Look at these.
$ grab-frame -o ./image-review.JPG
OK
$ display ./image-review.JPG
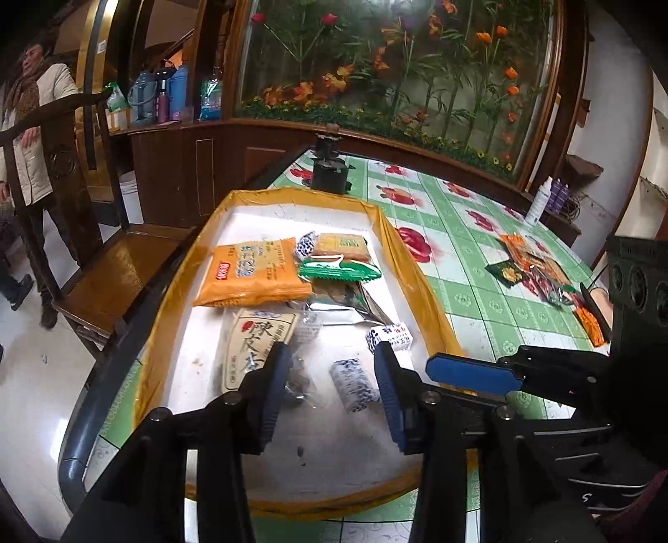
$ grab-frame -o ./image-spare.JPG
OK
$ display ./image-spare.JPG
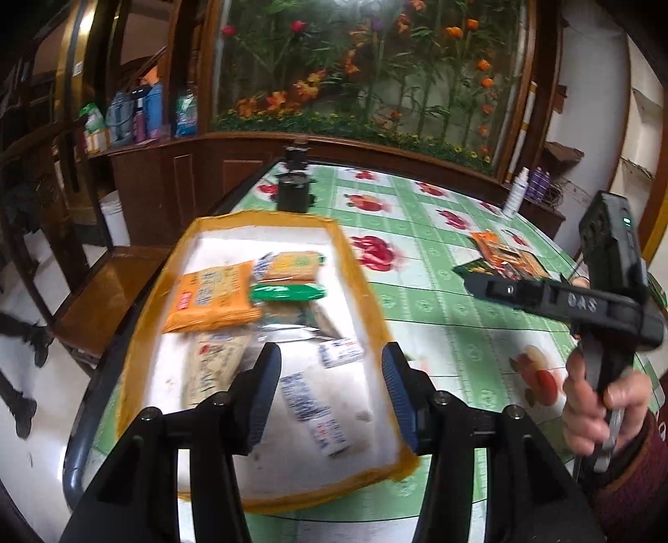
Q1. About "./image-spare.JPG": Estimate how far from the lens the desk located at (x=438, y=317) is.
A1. 27.8 cm, roughly.

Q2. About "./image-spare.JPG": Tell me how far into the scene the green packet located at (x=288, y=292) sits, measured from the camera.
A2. 21.0 cm, roughly.

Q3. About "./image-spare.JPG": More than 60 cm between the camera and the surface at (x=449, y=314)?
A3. no

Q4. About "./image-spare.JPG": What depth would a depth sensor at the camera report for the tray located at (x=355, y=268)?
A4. Estimated at 26.1 cm.

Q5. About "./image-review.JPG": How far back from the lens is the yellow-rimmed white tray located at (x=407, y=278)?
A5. That's 23.2 cm.

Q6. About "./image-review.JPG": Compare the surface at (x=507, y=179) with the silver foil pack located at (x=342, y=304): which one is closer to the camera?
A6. The nearer one is the silver foil pack located at (x=342, y=304).

